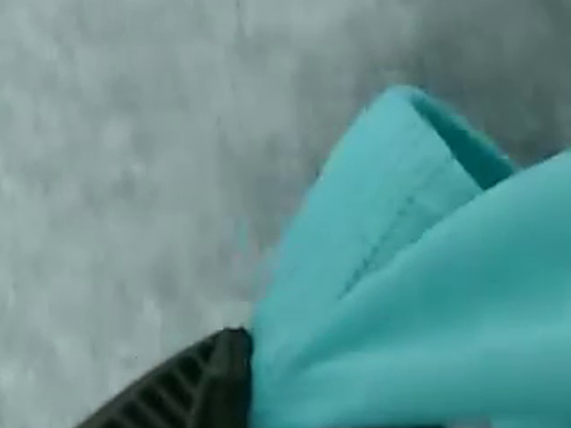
Question: depth from camera for the spot at pixel (x=84, y=74)
Roughly is fine. Answer in a sentence.
Answer: The spot at pixel (x=84, y=74) has a depth from the camera of 19 cm.

Question: What distance separates the spot at pixel (x=427, y=419) from the spot at pixel (x=84, y=74)? Roughly is fine. Answer in a sentence.
Answer: The distance from the spot at pixel (x=427, y=419) to the spot at pixel (x=84, y=74) is 12 cm.

Question: What's the depth of the spot at pixel (x=427, y=419) in this frame? Roughly is fine. Answer in a sentence.
Answer: Looking through the camera, the spot at pixel (x=427, y=419) is about 11 cm away.

